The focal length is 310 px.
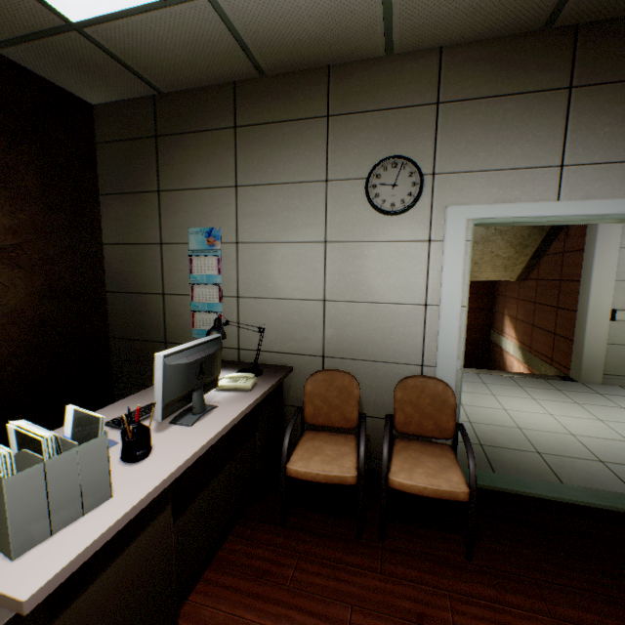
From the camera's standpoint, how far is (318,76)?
2.46 m

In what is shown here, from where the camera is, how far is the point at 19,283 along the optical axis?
2.51m

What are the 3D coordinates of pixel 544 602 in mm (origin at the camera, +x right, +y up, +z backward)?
(1209, -1509, -1629)

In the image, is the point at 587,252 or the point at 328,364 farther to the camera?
the point at 587,252

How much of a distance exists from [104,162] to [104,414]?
2.58m

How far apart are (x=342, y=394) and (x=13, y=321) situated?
267cm

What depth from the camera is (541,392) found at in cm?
456

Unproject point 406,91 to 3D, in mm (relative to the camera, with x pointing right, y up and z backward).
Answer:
(696, 1634, -2309)

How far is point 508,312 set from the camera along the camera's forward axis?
27.5 feet

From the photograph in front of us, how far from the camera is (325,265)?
2.62 m

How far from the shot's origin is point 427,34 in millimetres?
2105

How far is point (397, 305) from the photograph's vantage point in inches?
98.6

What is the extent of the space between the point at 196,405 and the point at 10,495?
2.93 feet

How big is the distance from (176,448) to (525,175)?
274 cm

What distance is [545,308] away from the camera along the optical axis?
628 centimetres

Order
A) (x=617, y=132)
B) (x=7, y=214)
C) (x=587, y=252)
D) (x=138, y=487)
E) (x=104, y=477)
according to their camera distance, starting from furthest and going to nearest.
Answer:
(x=587, y=252)
(x=7, y=214)
(x=617, y=132)
(x=138, y=487)
(x=104, y=477)

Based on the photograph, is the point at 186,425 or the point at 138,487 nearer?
the point at 138,487

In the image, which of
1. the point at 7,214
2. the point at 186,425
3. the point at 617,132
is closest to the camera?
the point at 186,425

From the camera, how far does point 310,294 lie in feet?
8.82

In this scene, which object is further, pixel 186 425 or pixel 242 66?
pixel 242 66

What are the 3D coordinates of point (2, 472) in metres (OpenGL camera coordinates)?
(-0.85, -0.44, -0.86)

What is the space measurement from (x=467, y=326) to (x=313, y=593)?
9.71m

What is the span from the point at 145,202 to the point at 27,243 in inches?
38.9
